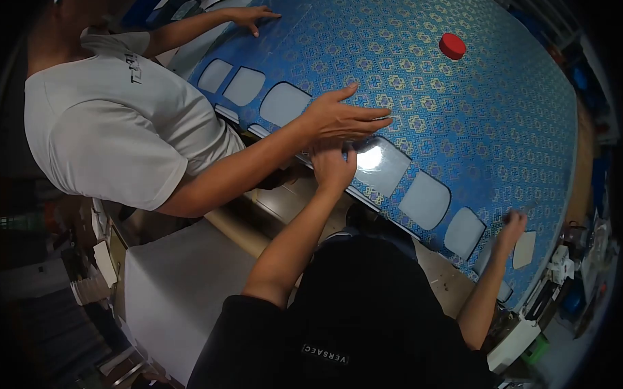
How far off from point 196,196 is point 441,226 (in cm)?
56.0

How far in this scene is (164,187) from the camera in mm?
266

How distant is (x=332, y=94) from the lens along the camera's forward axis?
358mm

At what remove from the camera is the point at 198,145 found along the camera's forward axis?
434 mm

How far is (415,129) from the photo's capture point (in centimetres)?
47.3

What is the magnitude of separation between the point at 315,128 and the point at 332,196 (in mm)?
162

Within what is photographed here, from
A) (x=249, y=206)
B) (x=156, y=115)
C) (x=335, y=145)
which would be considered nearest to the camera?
(x=156, y=115)

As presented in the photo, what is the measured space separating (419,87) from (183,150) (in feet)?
2.009

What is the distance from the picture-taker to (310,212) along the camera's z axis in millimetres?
444

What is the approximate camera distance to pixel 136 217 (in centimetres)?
136.4

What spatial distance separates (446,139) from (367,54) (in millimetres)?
320

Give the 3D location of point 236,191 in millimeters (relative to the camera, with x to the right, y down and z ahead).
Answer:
(-133, -5, 358)

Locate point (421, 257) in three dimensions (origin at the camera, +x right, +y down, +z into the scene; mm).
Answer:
(804, 456, 1324)

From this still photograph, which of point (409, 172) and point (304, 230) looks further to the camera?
point (409, 172)

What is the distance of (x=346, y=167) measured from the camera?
46.8cm

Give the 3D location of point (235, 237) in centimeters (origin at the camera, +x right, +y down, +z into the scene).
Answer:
(-54.3, 30.7, 141.2)

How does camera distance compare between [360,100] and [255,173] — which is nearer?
[255,173]

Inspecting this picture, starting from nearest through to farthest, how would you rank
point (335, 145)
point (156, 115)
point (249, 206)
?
point (156, 115), point (335, 145), point (249, 206)

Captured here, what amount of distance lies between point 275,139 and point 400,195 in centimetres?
32.8

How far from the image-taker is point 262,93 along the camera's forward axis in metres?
0.541

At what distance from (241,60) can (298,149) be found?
1.471 feet

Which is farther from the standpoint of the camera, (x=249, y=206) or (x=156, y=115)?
(x=249, y=206)

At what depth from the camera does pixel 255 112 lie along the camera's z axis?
54.9 cm
